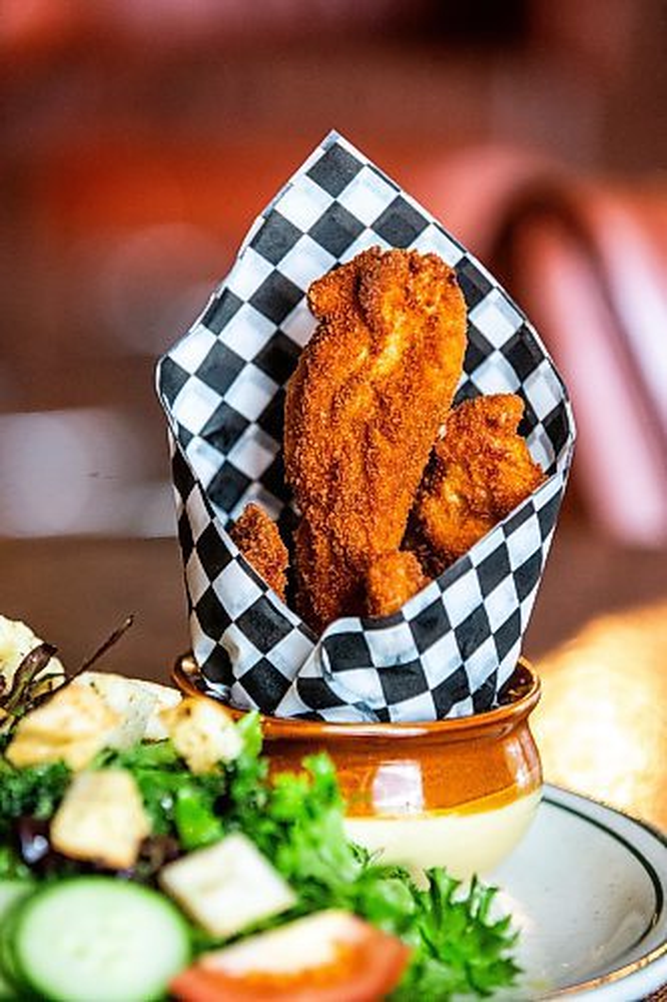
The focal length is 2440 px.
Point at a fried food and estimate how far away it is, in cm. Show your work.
Pixel: (369, 415)
Edges: (317, 628), (405, 251)
Span in the image = sqrt((405 - 317)**2 + (628 - 251)**2) = 387 px
True span ~ 12.3 cm
Distance = focal length * true span / span in the image = 2440 * 12.3 / 387 = 77.6 cm
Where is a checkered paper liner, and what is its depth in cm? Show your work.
Pixel: (247, 469)
Edges: (311, 157), (375, 718)
Span in the image = sqrt((375 - 311)**2 + (718 - 157)**2) = 565 px
True span ~ 18.5 cm
Distance = focal length * true span / span in the image = 2440 * 18.5 / 565 = 79.9 cm
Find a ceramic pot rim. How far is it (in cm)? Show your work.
Pixel: (389, 730)
Edges: (177, 686), (525, 718)
Span in the image = sqrt((525 - 177)**2 + (718 - 686)**2) = 349 px
True span ~ 10.7 cm
Distance = focal length * true span / span in the image = 2440 * 10.7 / 349 = 74.8 cm
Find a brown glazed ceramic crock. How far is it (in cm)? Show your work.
Pixel: (423, 778)
Edges: (175, 682), (535, 798)
Span in the image = sqrt((535 - 175)**2 + (798 - 682)**2) = 378 px
True span ~ 11.5 cm
Distance = focal length * true span / span in the image = 2440 * 11.5 / 378 = 74.2 cm
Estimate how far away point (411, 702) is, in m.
0.737
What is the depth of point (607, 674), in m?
1.063
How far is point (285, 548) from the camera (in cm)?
78.1
